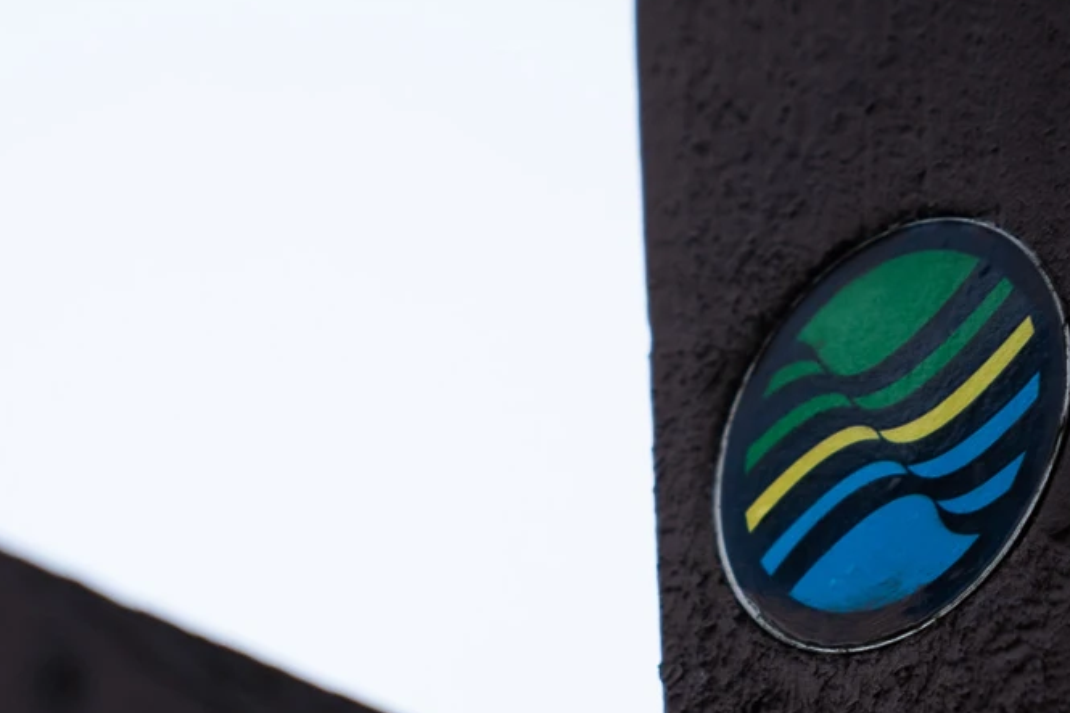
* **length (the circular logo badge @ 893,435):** 74 mm
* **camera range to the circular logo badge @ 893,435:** 711 mm
